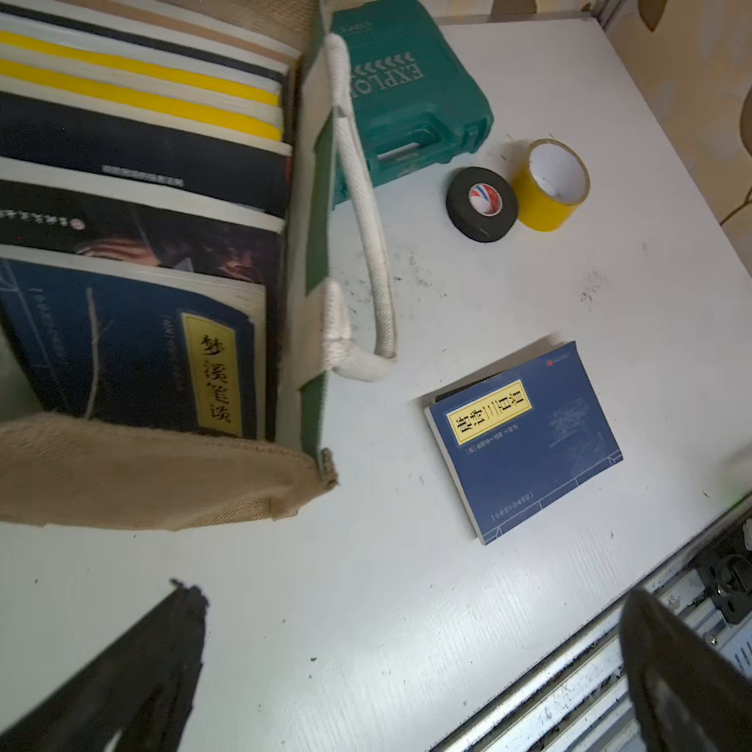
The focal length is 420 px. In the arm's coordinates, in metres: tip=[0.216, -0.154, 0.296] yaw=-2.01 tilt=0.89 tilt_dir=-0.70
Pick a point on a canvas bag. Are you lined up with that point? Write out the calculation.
Canvas bag: at (48, 468)
Where the gripper would land, going straight down: (309, 569)
Offset right in the picture ~ -0.110 m
Offset up in the picture ~ 0.038 m
Picture right, in the arm's axes = (cos(yaw), sin(yaw)) = (cos(-2.01), sin(-2.01)) = (-0.425, -0.905)
Picture up, in the arm's axes = (-sin(yaw), cos(yaw)) = (0.905, -0.425)
Move = offset right * picture right + offset up * picture up = -0.110 * (-0.425, -0.905) + 0.038 * (0.905, -0.425) = (0.081, 0.083) m
Goal = tip + move = (0.216, -0.154) + (0.081, 0.083) = (0.297, -0.071) m
Distance to move = sqrt(0.081**2 + 0.083**2) = 0.116 m
Lined up (within 0.02 m)? 0.116 >= 0.02, so no
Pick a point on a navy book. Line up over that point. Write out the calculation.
Navy book: at (36, 123)
Where the gripper would land, going straight down: (309, 569)
Offset right in the picture ~ -0.160 m
Offset up in the picture ~ 0.193 m
Picture right, in the arm's axes = (cos(yaw), sin(yaw)) = (cos(-2.01), sin(-2.01)) = (-0.425, -0.905)
Picture up, in the arm's axes = (-sin(yaw), cos(yaw)) = (0.905, -0.425)
Move = offset right * picture right + offset up * picture up = -0.160 * (-0.425, -0.905) + 0.193 * (0.905, -0.425) = (0.243, 0.063) m
Goal = tip + move = (0.216, -0.154) + (0.243, 0.063) = (0.459, -0.091) m
Distance to move = sqrt(0.243**2 + 0.063**2) = 0.251 m
Lined up already (within 0.02 m)? 0.251 >= 0.02, so no
